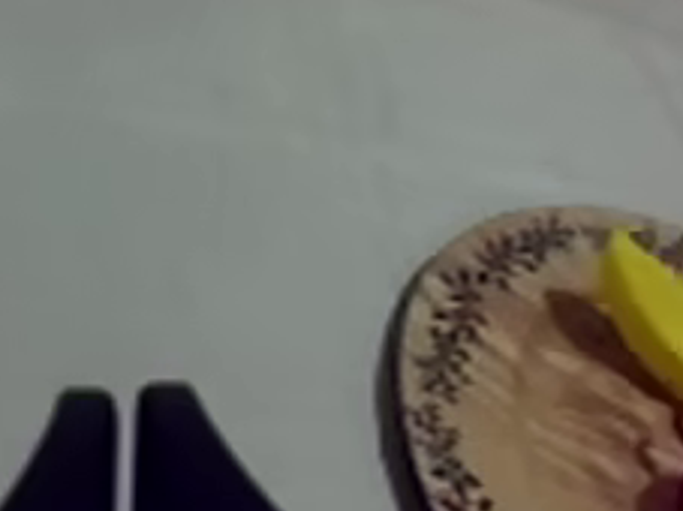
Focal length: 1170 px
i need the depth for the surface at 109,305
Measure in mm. about 402 mm
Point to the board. 537,488
